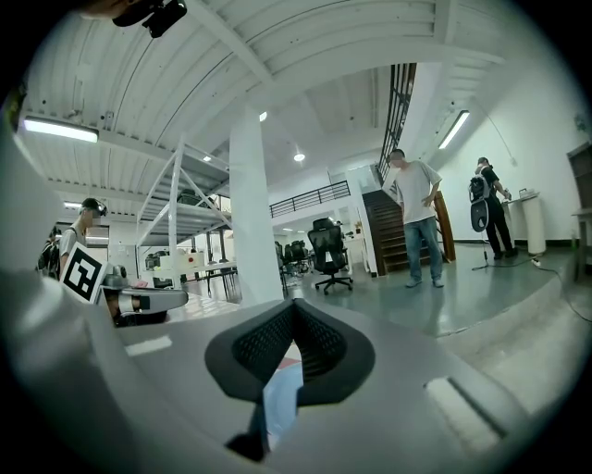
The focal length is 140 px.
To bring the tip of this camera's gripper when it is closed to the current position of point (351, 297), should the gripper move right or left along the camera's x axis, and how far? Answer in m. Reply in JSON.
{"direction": "right", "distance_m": 0.756}

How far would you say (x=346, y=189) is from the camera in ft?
22.08

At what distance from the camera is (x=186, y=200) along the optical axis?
96.8 centimetres

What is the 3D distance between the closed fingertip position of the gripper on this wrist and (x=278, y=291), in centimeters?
106.6

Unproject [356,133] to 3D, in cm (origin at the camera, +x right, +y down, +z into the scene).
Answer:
(299.2, -483.9, 583.4)

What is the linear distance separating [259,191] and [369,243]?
88.72 inches

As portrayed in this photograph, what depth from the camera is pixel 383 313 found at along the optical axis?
1.14 meters

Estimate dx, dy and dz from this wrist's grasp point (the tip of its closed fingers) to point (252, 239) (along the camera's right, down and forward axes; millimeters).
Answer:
(-306, 9, 865)

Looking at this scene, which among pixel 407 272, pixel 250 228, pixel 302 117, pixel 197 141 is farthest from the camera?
pixel 302 117

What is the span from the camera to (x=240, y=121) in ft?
3.76

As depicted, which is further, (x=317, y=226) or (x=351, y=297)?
(x=317, y=226)

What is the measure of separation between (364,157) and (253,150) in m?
7.28

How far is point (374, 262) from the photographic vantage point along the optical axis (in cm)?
234.6

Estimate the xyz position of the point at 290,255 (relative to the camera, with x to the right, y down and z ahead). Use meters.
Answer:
(-0.256, 1.129, 6.154)

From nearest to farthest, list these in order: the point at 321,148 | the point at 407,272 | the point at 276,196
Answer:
the point at 407,272, the point at 321,148, the point at 276,196

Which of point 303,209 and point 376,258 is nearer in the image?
point 376,258

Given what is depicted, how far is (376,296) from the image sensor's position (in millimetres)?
1536

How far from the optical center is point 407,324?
84.6 cm

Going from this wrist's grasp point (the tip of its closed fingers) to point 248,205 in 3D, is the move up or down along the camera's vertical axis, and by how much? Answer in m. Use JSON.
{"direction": "up", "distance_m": 0.238}

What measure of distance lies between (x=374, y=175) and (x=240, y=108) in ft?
22.48

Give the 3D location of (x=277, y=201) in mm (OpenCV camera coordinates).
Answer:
(-1095, -1722, 8033)

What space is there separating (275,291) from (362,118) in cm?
734.1

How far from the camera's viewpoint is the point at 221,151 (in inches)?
179.49

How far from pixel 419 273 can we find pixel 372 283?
2.433 feet

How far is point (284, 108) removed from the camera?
399.7 cm

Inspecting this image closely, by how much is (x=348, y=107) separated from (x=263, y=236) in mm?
6374

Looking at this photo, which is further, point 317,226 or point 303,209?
point 303,209
